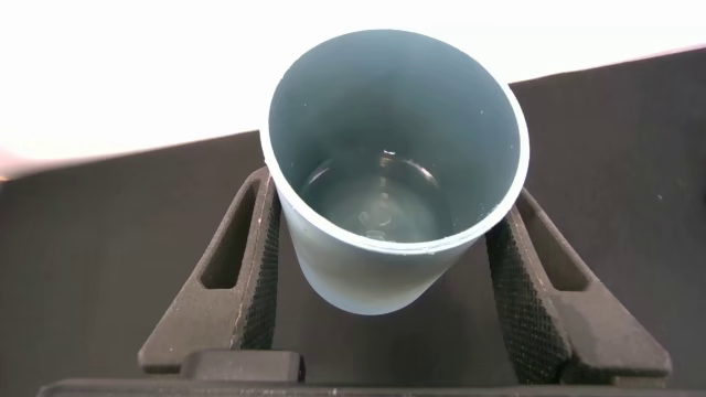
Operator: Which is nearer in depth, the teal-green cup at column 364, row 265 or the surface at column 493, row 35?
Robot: teal-green cup at column 364, row 265
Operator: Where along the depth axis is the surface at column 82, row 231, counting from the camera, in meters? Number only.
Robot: 0.317
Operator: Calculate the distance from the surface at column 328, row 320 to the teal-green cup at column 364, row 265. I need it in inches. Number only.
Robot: 8.3
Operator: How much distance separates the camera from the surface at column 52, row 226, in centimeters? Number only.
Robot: 32.0
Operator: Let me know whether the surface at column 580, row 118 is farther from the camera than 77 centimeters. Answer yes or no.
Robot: No.
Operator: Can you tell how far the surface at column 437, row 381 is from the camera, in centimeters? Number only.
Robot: 25.0
